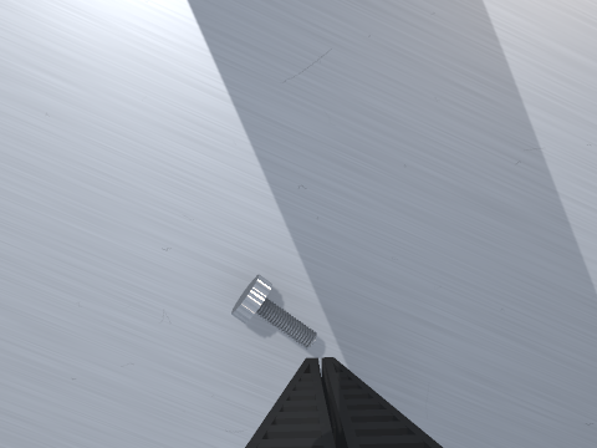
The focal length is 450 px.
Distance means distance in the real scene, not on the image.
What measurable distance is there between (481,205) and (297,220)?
0.06 meters

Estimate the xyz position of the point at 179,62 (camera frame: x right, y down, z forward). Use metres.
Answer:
(-0.034, -0.046, 0.129)

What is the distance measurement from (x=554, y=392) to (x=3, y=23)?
204 mm

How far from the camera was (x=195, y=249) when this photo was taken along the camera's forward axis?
0.456ft

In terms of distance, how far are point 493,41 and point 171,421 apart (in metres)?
0.15

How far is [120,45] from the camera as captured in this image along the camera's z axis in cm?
12.8

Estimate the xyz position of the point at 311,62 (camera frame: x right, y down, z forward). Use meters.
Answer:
(0.004, -0.046, 0.129)

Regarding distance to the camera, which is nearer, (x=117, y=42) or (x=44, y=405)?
(x=117, y=42)

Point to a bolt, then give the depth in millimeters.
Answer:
[270,312], 133 millimeters

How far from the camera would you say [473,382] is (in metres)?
0.15

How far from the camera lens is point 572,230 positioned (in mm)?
139

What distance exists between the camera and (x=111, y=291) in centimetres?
14.1

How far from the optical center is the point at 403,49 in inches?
5.08

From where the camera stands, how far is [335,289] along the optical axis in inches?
5.58

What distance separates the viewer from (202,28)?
0.13 m

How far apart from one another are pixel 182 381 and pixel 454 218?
10.2 centimetres
